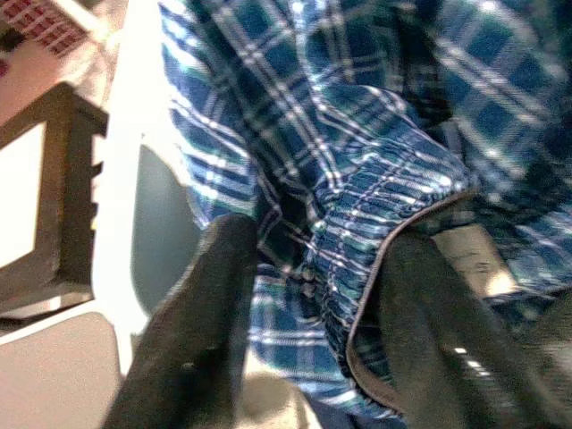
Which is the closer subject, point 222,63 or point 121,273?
point 222,63

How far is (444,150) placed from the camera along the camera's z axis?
107mm

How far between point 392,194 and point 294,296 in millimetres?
49

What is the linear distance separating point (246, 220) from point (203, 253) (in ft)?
0.07

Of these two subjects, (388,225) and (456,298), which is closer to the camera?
(456,298)

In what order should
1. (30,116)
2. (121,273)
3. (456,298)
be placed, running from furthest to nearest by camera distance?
(30,116)
(121,273)
(456,298)

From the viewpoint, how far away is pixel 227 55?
0.407ft

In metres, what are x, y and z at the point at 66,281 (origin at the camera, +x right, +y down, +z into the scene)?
(-0.352, 0.106, 0.573)

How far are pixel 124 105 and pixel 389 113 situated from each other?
0.18 m

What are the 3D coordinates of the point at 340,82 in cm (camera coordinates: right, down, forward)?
(1.7, -4.4, 12.1)

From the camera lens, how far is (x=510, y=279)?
11.5 cm

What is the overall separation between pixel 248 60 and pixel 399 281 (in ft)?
0.30

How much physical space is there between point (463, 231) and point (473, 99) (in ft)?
0.13

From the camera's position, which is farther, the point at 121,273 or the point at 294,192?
the point at 121,273

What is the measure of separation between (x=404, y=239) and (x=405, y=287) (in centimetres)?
1.5

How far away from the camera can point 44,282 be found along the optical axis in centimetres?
55.9

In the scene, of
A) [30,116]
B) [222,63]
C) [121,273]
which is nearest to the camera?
[222,63]

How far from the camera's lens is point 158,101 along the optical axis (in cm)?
22.0

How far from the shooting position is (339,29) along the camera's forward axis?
0.11 meters

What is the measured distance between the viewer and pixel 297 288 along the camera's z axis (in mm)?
125

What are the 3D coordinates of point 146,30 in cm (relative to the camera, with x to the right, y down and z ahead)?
(-9.0, -11.6, 22.8)

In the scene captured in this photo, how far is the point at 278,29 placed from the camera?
0.392 feet

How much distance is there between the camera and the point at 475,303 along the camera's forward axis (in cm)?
6.6
